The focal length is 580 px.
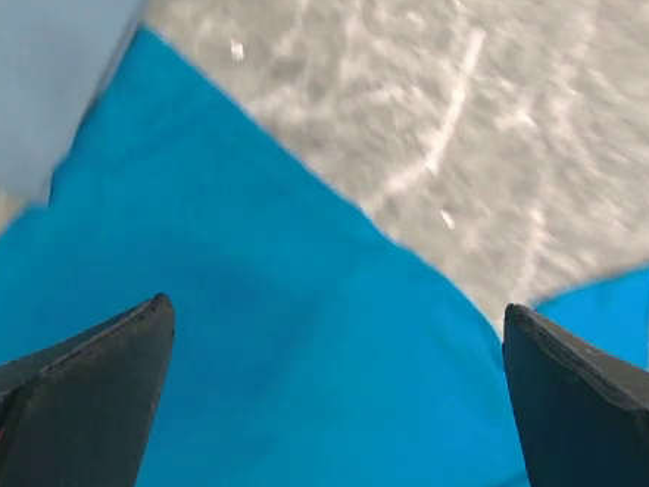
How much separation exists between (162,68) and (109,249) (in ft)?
0.303

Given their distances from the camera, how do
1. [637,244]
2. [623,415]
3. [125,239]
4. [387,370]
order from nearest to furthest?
[623,415], [125,239], [387,370], [637,244]

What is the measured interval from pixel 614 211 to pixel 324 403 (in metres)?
0.301

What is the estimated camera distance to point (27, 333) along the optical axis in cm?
27.7

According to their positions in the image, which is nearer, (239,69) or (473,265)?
(239,69)

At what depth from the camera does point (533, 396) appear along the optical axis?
12.1 cm

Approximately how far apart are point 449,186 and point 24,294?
0.847ft

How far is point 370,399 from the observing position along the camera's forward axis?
1.246ft

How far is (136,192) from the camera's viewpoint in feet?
0.952

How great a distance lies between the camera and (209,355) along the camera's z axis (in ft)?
1.054

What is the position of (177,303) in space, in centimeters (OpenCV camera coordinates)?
(-7.7, 3.2, 30.8)

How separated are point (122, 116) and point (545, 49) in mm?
298

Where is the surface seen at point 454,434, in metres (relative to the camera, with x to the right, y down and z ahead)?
(0.097, 0.143, 0.423)

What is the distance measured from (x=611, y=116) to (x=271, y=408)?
1.155 ft

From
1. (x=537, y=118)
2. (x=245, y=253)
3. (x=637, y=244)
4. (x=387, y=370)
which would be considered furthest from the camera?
(x=637, y=244)

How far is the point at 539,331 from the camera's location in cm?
11.8

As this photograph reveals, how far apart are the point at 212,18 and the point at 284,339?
0.180 meters

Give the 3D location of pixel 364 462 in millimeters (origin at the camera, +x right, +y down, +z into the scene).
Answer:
(27, 148, 386)

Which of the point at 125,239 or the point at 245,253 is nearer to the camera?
the point at 125,239

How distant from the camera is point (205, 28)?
0.968 feet

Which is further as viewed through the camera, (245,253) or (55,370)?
(245,253)

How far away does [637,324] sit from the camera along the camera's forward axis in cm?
51.6

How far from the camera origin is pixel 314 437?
1.195 ft
